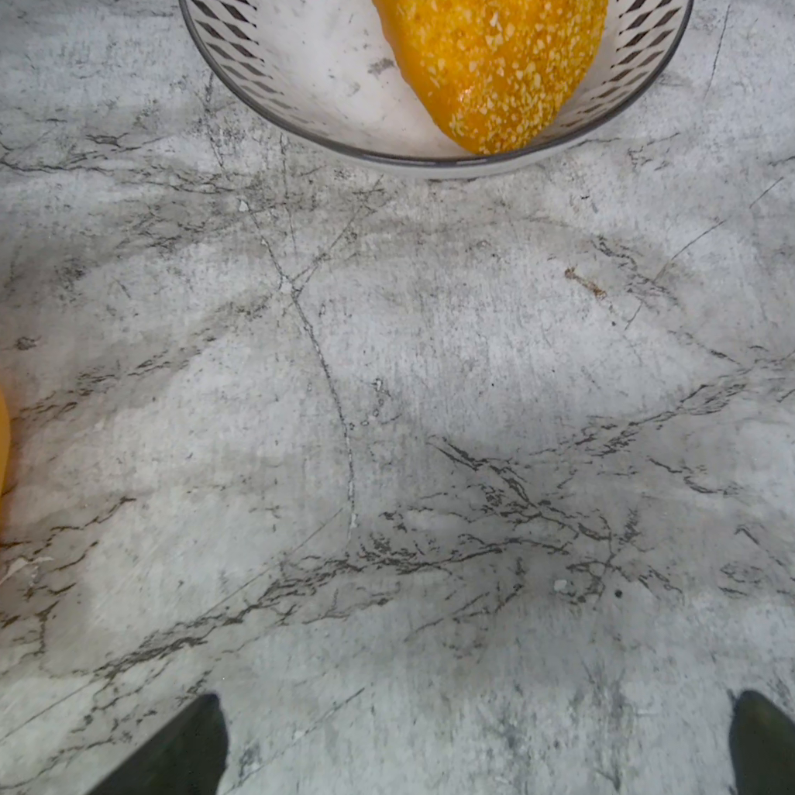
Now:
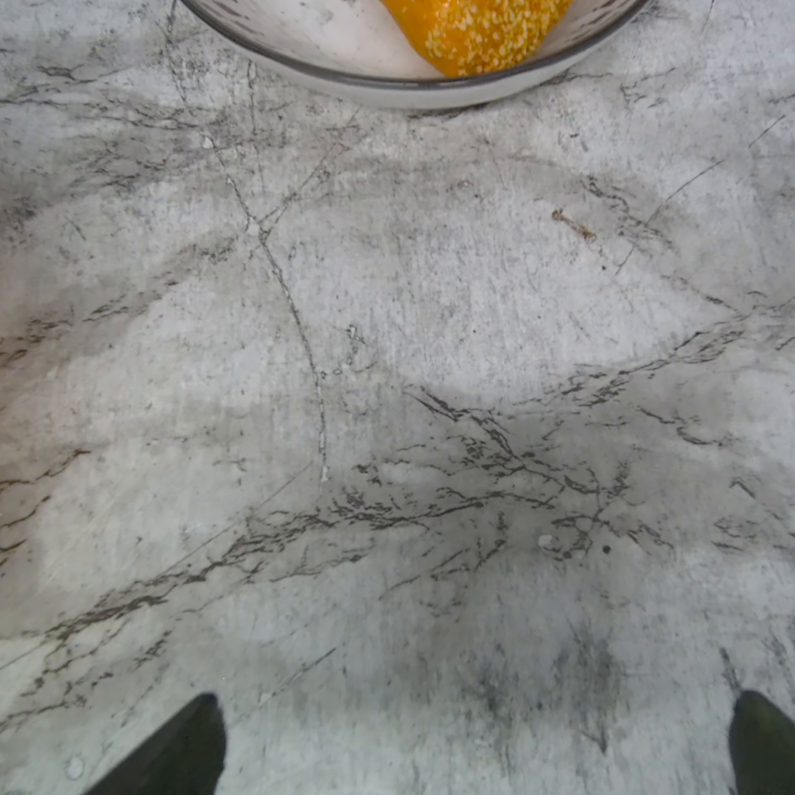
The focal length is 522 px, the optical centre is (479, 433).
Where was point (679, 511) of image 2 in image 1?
[687, 556]
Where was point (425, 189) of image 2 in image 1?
[446, 249]
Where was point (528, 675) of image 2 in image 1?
[545, 714]
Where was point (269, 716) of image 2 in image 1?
[302, 753]
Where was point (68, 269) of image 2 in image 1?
[115, 326]
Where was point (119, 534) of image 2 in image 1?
[163, 577]
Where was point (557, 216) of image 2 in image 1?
[569, 274]
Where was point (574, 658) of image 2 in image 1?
[589, 698]
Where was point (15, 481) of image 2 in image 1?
[66, 527]
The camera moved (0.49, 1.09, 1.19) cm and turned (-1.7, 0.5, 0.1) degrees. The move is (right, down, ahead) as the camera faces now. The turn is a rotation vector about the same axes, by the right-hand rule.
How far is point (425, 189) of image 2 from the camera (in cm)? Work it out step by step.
Same point in image 1: (446, 249)
Lens distortion: small, but non-square pixels can throw off triangulation
Depth by eye ≈ 20.3 cm
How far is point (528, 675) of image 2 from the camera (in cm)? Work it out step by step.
Same point in image 1: (545, 714)
Lens distortion: small, but non-square pixels can throw off triangulation
Depth by eye ≈ 15.6 cm
